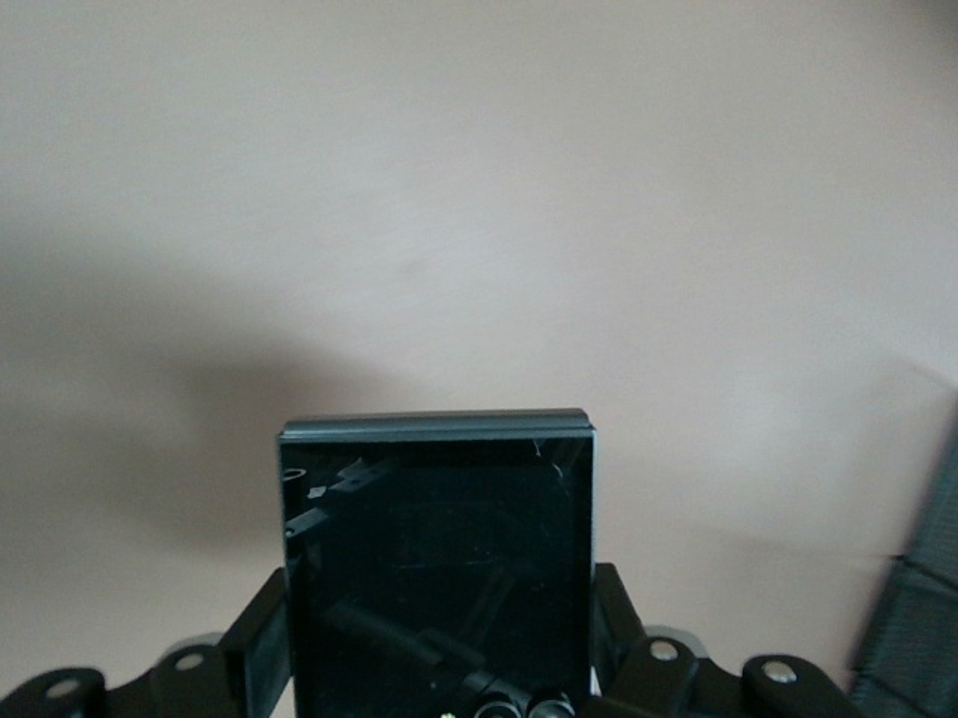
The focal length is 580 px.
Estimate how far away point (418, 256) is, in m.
0.262
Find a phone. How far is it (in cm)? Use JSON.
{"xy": [437, 530], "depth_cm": 13.3}
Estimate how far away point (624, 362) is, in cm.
30.9
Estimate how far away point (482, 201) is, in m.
0.268
